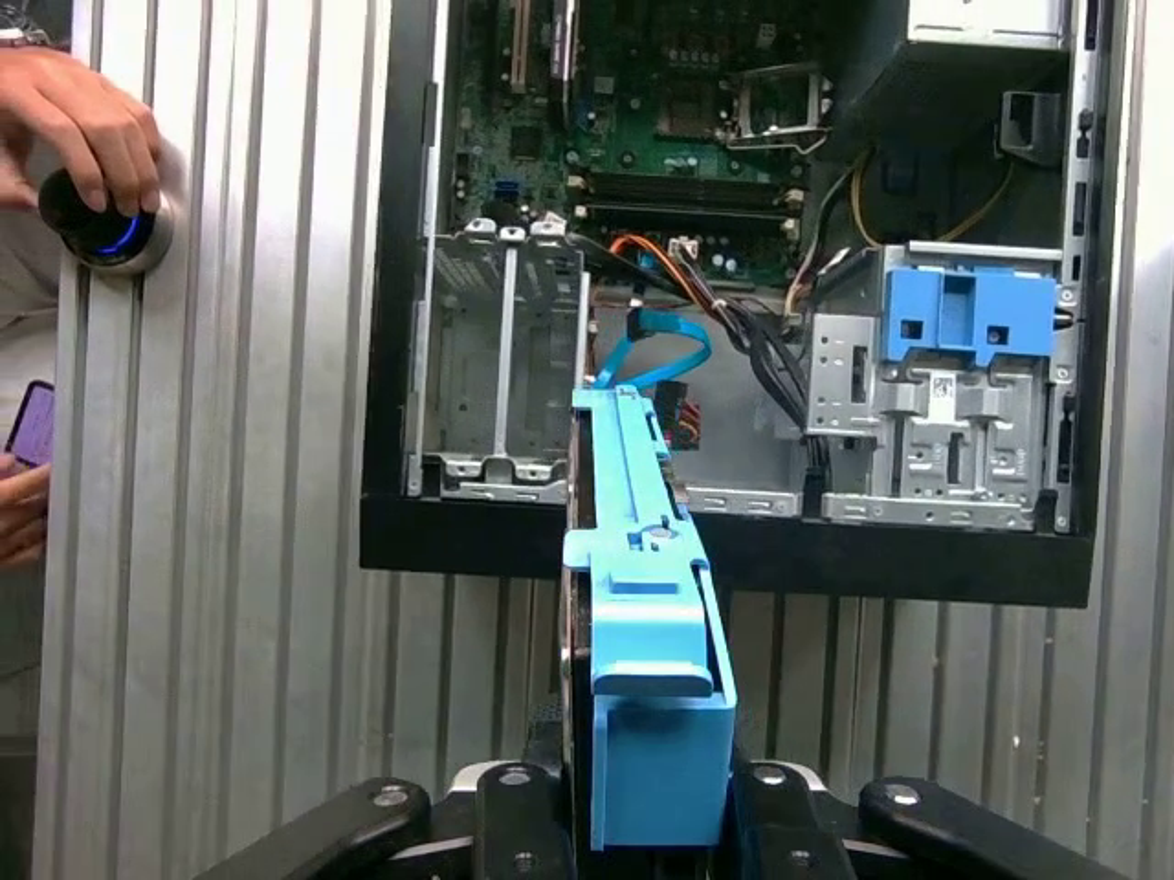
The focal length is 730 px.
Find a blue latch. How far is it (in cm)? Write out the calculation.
Location: (980, 312)
Endpoints: (887, 312), (1054, 320)
Size in the image = sqrt((1054 - 887)^2 + (320 - 312)^2) = 167 px
True size: about 8.2 cm
Distance from the camera = focal length * true size / size in the image = 730 * 8.2 / 167 = 35.8 cm
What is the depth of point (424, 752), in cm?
52.7
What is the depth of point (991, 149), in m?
0.45
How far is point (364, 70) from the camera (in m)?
0.53
